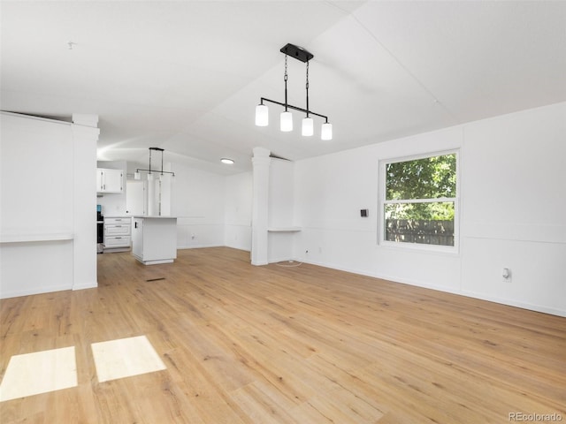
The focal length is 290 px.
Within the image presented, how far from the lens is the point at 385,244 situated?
4.90 m

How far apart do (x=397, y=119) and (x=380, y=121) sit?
0.23 meters

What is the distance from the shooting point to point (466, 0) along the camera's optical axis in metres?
2.08

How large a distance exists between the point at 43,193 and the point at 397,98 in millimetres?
4733

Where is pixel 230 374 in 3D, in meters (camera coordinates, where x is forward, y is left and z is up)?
(1.96, 0.36, -1.11)

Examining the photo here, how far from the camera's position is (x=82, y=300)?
355 centimetres

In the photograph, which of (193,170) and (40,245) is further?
(193,170)

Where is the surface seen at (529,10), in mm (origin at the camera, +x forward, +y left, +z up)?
(2088, -1789, 1468)

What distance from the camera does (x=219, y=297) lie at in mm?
3760

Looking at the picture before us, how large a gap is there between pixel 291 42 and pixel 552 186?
10.5ft

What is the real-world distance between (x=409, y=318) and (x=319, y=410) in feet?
5.95

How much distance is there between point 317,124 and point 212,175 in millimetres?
5719

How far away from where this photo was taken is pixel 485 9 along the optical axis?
6.96 feet

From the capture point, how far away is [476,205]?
12.2 feet

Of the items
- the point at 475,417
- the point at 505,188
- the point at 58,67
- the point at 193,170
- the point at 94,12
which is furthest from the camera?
the point at 193,170

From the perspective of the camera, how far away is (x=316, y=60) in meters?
2.99

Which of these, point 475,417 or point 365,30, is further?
point 365,30

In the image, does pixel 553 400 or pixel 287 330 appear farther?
pixel 287 330

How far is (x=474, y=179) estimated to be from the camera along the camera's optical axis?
3.74m

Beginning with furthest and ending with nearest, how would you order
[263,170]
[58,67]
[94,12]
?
1. [263,170]
2. [58,67]
3. [94,12]

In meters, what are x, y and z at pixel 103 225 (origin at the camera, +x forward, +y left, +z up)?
(7.51, 4.68, -0.36)

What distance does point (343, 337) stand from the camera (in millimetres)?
2555

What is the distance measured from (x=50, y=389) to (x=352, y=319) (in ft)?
8.15
